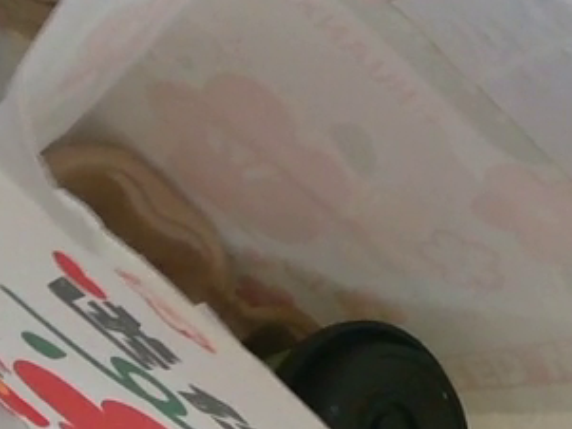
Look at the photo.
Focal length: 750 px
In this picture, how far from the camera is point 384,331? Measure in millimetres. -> About 274 millimetres from the camera.
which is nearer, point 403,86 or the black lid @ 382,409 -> Closer: point 403,86
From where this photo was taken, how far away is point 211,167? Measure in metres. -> 0.289 metres or so.
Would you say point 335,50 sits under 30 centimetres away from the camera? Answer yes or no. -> Yes
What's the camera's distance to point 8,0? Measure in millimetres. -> 296 millimetres from the camera.
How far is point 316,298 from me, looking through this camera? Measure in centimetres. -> I'd say 31.7 centimetres.
